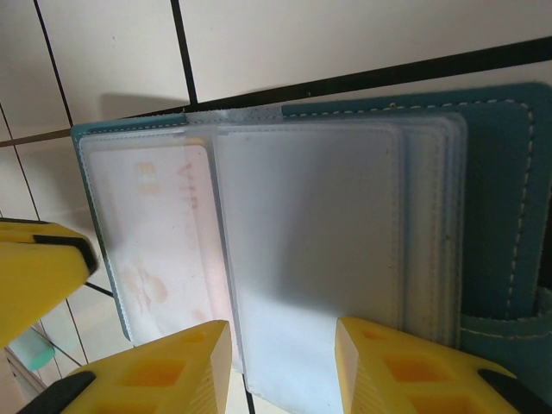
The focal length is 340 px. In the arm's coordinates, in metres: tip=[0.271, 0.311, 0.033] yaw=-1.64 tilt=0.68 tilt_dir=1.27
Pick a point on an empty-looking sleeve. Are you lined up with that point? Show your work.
Empty-looking sleeve: at (282, 354)
Where the gripper would land, going straight down: (301, 320)
Offset right in the image ≈ -0.008 m
Offset up in the image ≈ -0.017 m
Image right, in the arm's axes = (cos(yaw), sin(yaw)) = (cos(-1.64), sin(-1.64)) = (-0.069, -0.998)
Image up, in the arm's axes = (-sin(yaw), cos(yaw)) = (0.998, -0.069)
Move = offset right · image right + offset up · image up = -0.008 · (-0.069, -0.998) + (-0.017) · (0.998, -0.069) = (-0.016, 0.009) m
Goal = tip + move = (0.271, 0.311) + (-0.016, 0.009) = (0.255, 0.320) m
Length of the move = √((-0.016)² + 0.009²) = 0.018 m
Lined up (within 0.02 m)? 0.018 < 0.02, so yes
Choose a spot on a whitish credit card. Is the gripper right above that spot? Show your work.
Whitish credit card: at (159, 234)
Where the gripper would land, going straight down: (301, 320)
Offset right in the image ≈ -0.063 m
Offset up in the image ≈ 0.014 m
Image right, in the arm's axes = (cos(yaw), sin(yaw)) = (cos(-1.64), sin(-1.64)) = (-0.069, -0.998)
Image up, in the arm's axes = (-sin(yaw), cos(yaw)) = (0.998, -0.069)
Move = offset right · image right + offset up · image up = -0.063 · (-0.069, -0.998) + 0.014 · (0.998, -0.069) = (0.018, 0.062) m
Goal = tip + move = (0.271, 0.311) + (0.018, 0.062) = (0.289, 0.373) m
Length of the move = √(0.018² + 0.062²) = 0.065 m
Lined up (within 0.02 m)? 0.065 ≥ 0.02, so no
